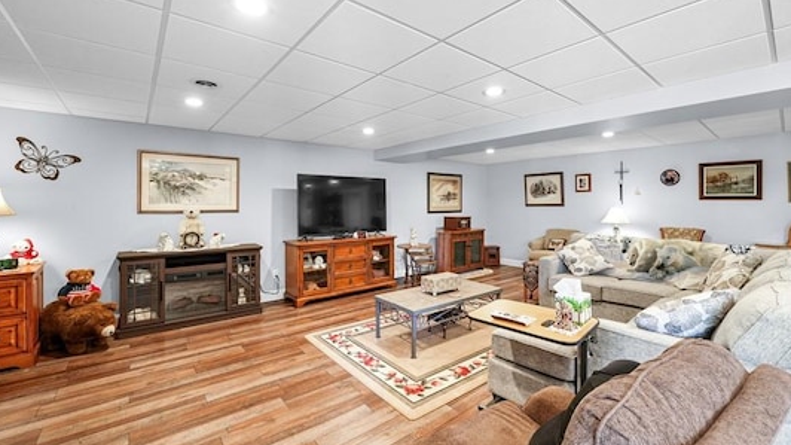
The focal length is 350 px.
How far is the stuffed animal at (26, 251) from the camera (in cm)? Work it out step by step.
Edge pixels: (9, 253), (39, 253)
True size ≈ 27.9 cm
Apparent size = 39 - 9 = 30 px
Distance from the camera = focal length * true size / apparent size = 350 * 27.9 / 30 = 325.5 cm
